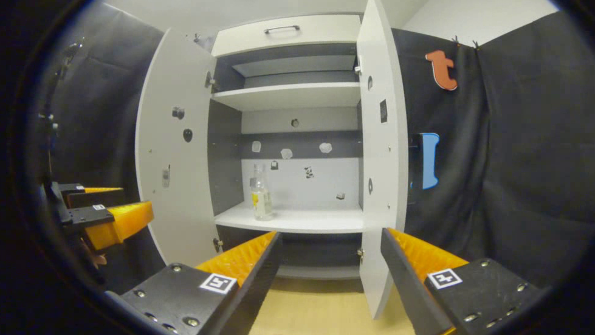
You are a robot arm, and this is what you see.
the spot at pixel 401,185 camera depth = 0.234 m
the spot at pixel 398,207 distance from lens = 0.237 m
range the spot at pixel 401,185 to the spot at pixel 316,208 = 0.531 m
